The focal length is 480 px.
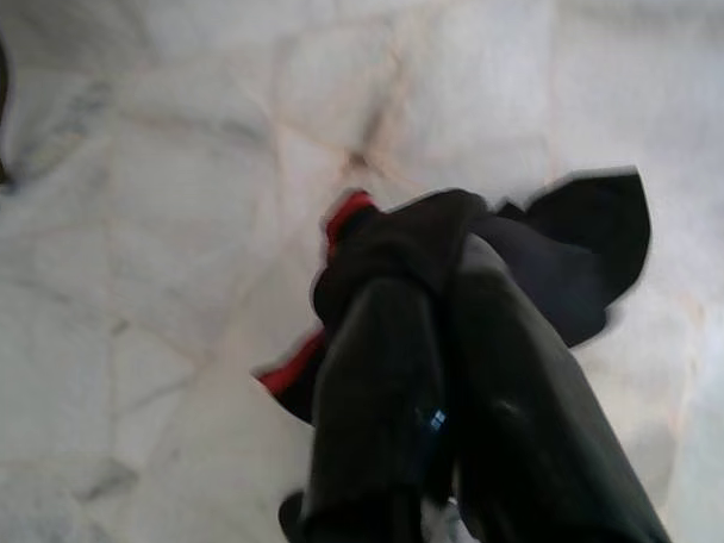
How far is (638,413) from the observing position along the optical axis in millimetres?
561

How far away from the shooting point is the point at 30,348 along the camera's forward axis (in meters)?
0.828

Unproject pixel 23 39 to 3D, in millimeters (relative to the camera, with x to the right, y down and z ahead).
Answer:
(-634, -433, 890)

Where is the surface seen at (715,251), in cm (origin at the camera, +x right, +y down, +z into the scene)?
(41.5, -2.3, 55.9)

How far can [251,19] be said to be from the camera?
78.8cm

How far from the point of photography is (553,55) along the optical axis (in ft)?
2.097

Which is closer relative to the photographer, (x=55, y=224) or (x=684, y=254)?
(x=684, y=254)

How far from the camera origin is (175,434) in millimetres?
725

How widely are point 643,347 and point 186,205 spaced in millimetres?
689

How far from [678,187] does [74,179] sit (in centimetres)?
92.7

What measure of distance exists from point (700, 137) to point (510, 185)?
0.229 metres

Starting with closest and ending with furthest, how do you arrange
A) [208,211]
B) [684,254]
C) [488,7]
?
1. [684,254]
2. [488,7]
3. [208,211]

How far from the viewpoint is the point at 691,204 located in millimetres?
571

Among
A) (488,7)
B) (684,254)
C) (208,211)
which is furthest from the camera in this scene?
(208,211)

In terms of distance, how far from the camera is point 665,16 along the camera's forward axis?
23.97 inches

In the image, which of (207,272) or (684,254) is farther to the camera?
(207,272)

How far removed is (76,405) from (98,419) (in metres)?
0.051

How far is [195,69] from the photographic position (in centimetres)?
80.2

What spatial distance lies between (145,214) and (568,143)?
0.661 meters

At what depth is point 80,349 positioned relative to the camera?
0.806 metres

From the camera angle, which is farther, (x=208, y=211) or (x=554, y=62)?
(x=208, y=211)

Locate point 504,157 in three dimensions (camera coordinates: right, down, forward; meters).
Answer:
(0.190, -0.152, 0.639)

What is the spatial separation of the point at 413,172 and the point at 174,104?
43.8cm
